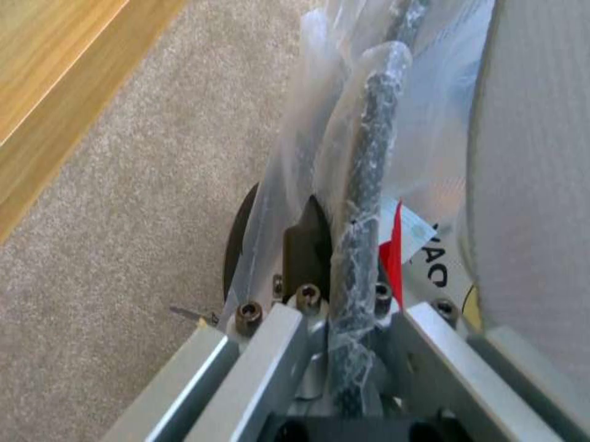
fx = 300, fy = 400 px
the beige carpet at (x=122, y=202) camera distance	41.2 cm
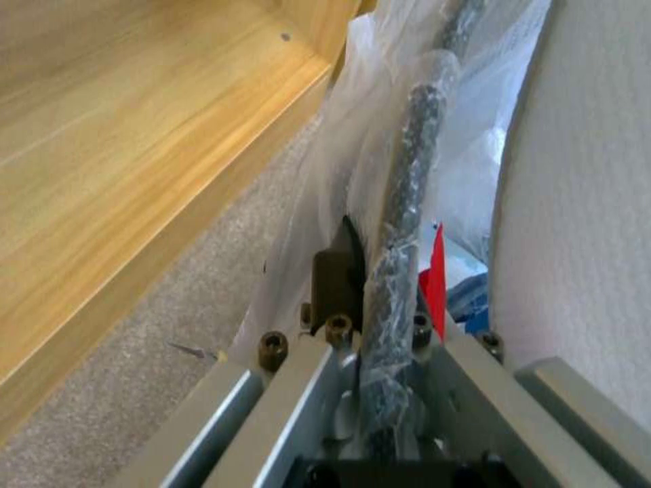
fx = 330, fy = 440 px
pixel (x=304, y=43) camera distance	51.1 cm
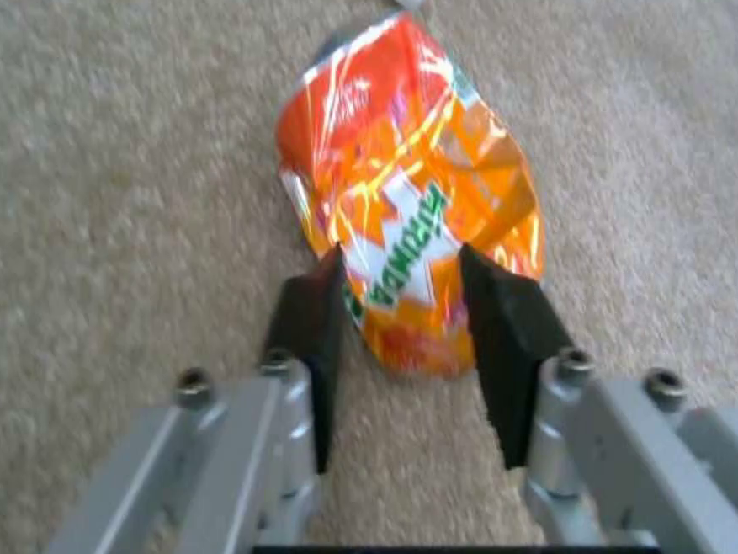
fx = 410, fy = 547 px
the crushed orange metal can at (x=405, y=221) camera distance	15.2 cm
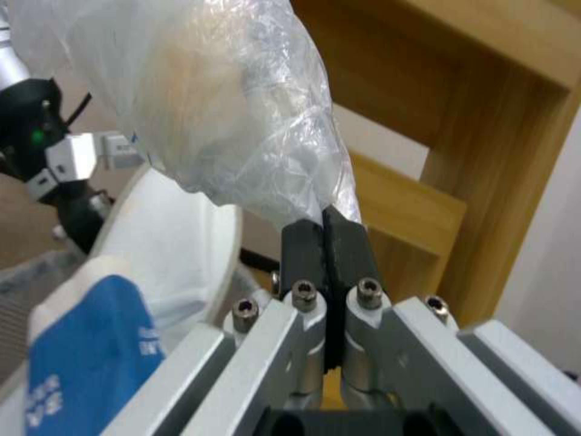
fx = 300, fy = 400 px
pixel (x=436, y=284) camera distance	63.4 cm
